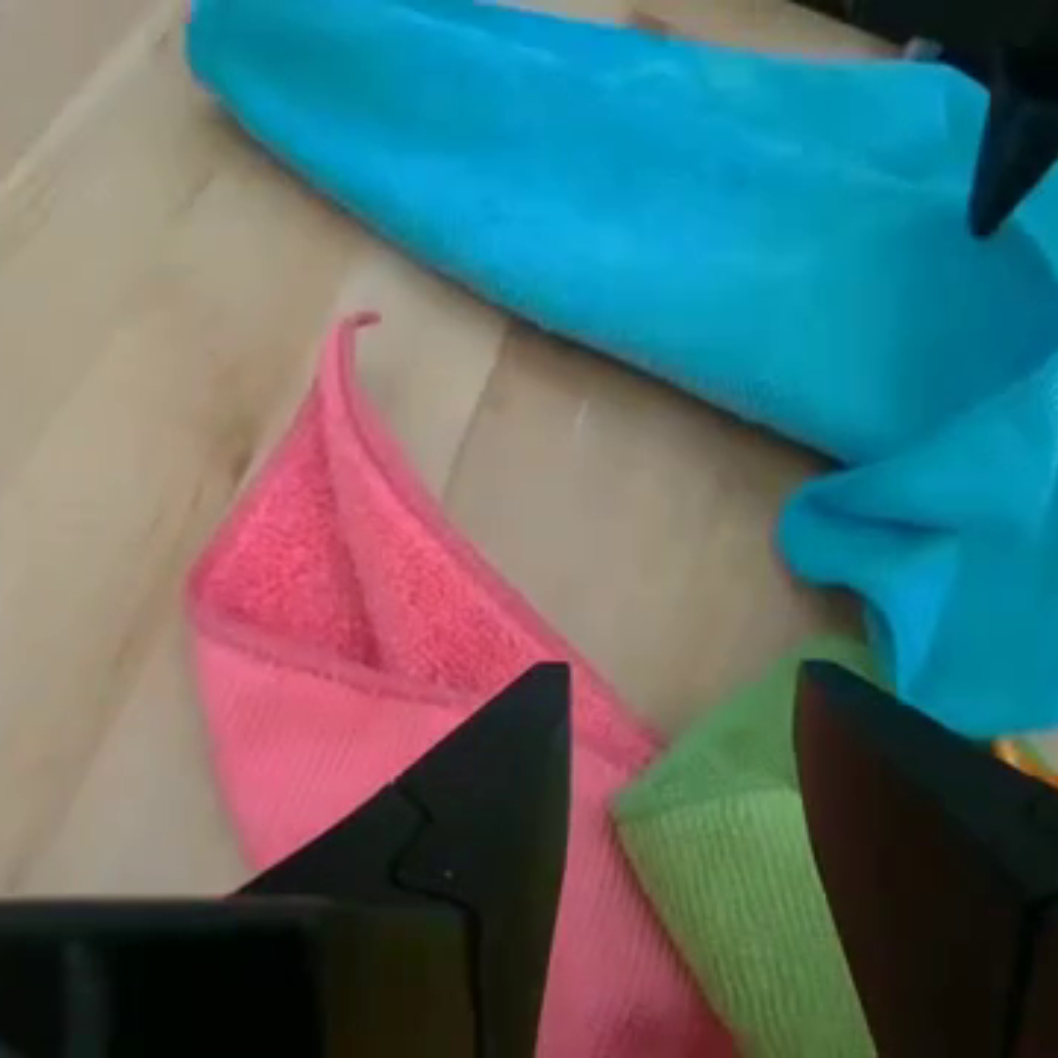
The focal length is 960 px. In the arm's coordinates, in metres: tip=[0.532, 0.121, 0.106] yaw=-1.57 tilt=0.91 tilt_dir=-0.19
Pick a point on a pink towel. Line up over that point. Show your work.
Pink towel: pixel (357, 615)
Spot straight below the gripper: (536, 880)
Gap right in the picture ≈ -0.044 m
Gap up in the picture ≈ 0.051 m
Picture right, in the arm's axes = (cos(yaw), sin(yaw)) = (cos(-1.57), sin(-1.57)) = (0.001, -1.000)
Picture up, in the arm's axes = (-sin(yaw), cos(yaw)) = (1.000, 0.001)
Move = gap right × picture right + gap up × picture up = -0.044 × (0.001, -1.000) + 0.051 × (1.000, 0.001) = (0.051, 0.044) m
New position = tip + move = (0.532, 0.121) + (0.051, 0.044) = (0.583, 0.165) m
Length of the move = √(0.051² + 0.044²) = 0.067 m
Lined up before the move (within 0.02 m)? 0.067 ≥ 0.02, so no
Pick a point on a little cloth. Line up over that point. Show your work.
Little cloth: pixel (709, 812)
Spot straight below the gripper: (536, 880)
Gap right in the picture ≈ 0.025 m
Gap up in the picture ≈ 0.006 m
Picture right, in the arm's axes = (cos(yaw), sin(yaw)) = (cos(-1.57), sin(-1.57)) = (0.001, -1.000)
Picture up, in the arm's axes = (-sin(yaw), cos(yaw)) = (1.000, 0.001)
Move = gap right × picture right + gap up × picture up = 0.025 × (0.001, -1.000) + 0.006 × (1.000, 0.001) = (0.006, -0.025) m
New position = tip + move = (0.532, 0.121) + (0.006, -0.025) = (0.538, 0.096) m
Length of the move = √(0.006² + (-0.025)²) = 0.026 m
Lined up before the move (within 0.02 m)? 0.026 ≥ 0.02, so no
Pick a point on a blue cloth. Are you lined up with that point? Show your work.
Blue cloth: pixel (689, 195)
Spot straight below the gripper: (536, 880)
Gap right in the picture ≈ 0.032 m
Gap up in the picture ≈ 0.188 m
Picture right, in the arm's axes = (cos(yaw), sin(yaw)) = (cos(-1.57), sin(-1.57)) = (0.001, -1.000)
Picture up, in the arm's axes = (-sin(yaw), cos(yaw)) = (1.000, 0.001)
Move = gap right × picture right + gap up × picture up = 0.032 × (0.001, -1.000) + 0.188 × (1.000, 0.001) = (0.188, -0.032) m
New position = tip + move = (0.532, 0.121) + (0.188, -0.032) = (0.720, 0.089) m
Length of the move = √(0.188² + (-0.032)²) = 0.191 m
Lined up (within 0.02 m)? 0.191 ≥ 0.02, so no
